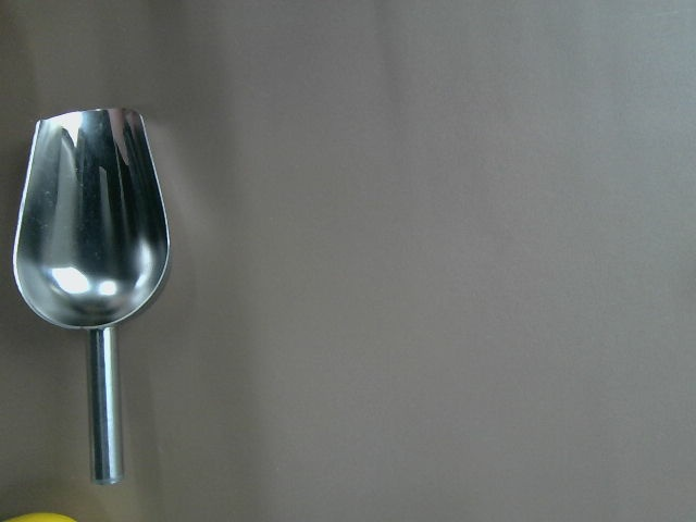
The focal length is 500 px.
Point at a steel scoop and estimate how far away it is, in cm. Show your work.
Location: (92, 234)
Edge pixels: (16, 281), (147, 301)
Size in pixels = √((147 - 16)² + (301 - 281)²) = 133 px
Actual size ≈ 8.0 cm
Depth = focal length · actual size / size in pixels = 500 · 8.0 / 133 = 30.1 cm
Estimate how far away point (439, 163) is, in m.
0.346
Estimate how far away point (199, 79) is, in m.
0.342
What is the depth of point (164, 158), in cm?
34.6
